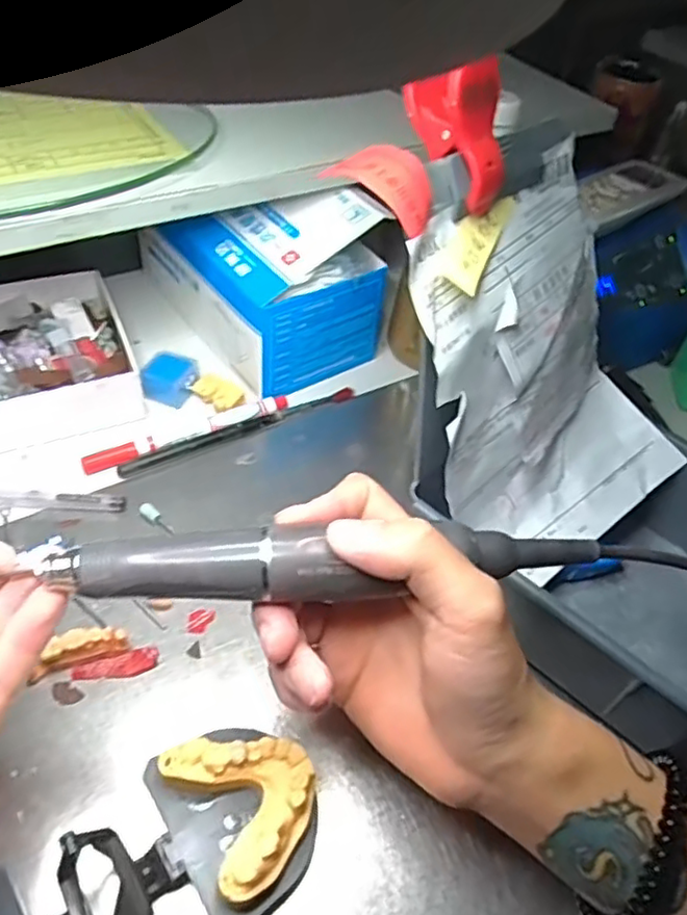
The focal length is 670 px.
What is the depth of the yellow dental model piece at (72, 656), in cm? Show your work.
Edge pixels: (28, 681), (130, 646)
True size ~ 5.1 cm
Size in pixels = sqrt((130 - 28)**2 + (681 - 646)**2) = 108 px
Depth = focal length * true size / size in pixels = 670 * 5.1 / 108 = 31.6 cm
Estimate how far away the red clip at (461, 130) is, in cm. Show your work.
Edge pixels: (479, 60), (479, 216)
True size ~ 6.5 cm
Size in pixels = 216 - 60 = 156 px
Depth = focal length * true size / size in pixels = 670 * 6.5 / 156 = 27.9 cm
